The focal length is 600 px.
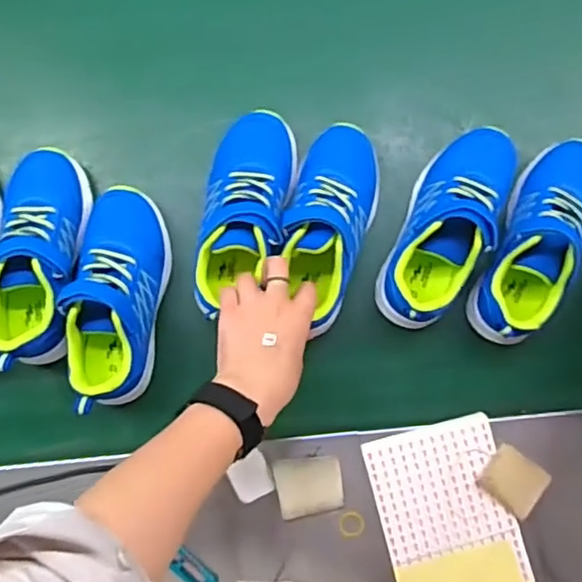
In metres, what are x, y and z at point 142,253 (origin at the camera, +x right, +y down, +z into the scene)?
(-0.140, -0.035, 0.564)

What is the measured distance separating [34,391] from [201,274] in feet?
0.730

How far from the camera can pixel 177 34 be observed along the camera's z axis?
703 mm

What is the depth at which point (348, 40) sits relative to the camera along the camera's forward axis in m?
0.716

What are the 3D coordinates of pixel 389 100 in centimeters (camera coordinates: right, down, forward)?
(12.0, -23.2, 72.9)

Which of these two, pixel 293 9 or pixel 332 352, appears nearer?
pixel 332 352

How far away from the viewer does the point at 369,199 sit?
1.894 ft

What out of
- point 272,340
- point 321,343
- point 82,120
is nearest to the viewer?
point 272,340

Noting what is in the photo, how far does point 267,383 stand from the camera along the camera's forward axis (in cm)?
47.1

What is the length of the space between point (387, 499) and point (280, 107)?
0.478 m

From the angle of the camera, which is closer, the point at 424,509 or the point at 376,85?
the point at 424,509

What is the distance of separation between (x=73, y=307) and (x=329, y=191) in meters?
0.252

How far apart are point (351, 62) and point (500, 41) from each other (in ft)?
0.559

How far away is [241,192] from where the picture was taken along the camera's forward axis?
0.541 m

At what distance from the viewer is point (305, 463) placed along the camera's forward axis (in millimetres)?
562

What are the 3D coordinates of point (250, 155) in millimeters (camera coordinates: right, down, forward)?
(-39, -130, 574)

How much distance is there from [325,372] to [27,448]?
0.317 meters

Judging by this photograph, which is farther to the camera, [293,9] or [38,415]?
[293,9]

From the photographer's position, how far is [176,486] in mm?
392

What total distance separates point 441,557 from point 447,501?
50 mm

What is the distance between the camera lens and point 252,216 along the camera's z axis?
52.8cm

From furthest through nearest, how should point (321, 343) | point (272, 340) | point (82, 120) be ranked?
point (82, 120) > point (321, 343) > point (272, 340)

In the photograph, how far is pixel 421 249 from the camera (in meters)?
0.554
